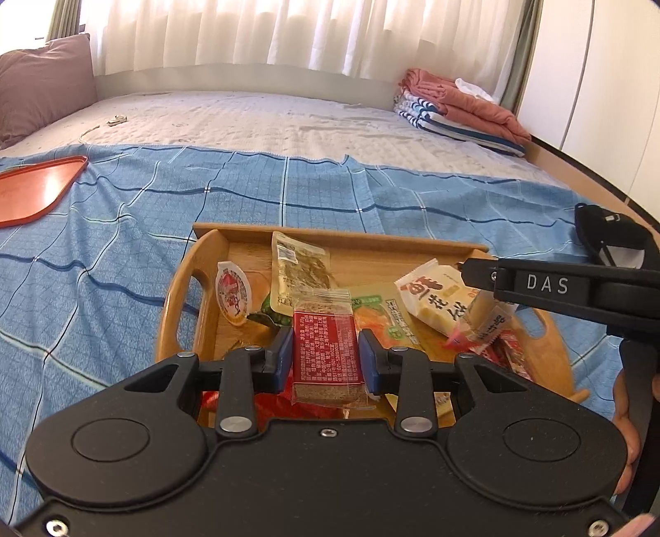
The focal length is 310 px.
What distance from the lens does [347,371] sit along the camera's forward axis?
0.442 feet

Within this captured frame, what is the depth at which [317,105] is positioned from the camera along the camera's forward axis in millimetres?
1172

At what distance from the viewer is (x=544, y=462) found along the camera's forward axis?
3.9 centimetres

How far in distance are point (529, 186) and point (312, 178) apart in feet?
2.049

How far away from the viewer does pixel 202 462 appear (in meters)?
0.047

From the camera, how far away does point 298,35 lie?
1.115 metres

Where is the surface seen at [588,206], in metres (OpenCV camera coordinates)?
(0.568, -0.118, 0.489)

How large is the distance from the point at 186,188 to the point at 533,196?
0.805m

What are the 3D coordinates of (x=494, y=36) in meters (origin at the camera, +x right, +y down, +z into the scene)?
(0.894, -1.216, 1.157)

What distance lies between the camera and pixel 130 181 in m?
0.406

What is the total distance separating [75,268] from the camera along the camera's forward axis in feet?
0.787

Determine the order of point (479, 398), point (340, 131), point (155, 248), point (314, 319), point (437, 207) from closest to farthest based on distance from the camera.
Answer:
point (479, 398), point (314, 319), point (155, 248), point (437, 207), point (340, 131)

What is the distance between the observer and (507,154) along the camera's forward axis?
1189 mm

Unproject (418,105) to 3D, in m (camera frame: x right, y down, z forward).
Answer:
(0.382, -0.671, 1.175)

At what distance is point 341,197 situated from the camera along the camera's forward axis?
0.466m

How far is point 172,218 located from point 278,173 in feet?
0.622

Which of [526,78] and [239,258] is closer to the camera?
[239,258]

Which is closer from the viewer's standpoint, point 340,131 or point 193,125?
point 193,125

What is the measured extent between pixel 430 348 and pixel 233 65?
1.432m

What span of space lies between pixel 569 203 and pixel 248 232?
34.62 inches

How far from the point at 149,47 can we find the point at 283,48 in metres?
0.651

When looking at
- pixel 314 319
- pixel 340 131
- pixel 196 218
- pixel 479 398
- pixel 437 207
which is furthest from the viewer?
pixel 340 131

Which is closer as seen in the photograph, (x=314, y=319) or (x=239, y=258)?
(x=314, y=319)
